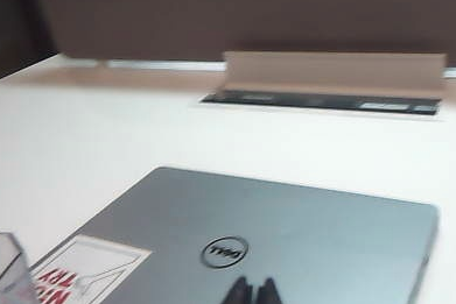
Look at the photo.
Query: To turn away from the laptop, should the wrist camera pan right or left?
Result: left
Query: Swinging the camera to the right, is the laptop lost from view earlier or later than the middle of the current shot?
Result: later
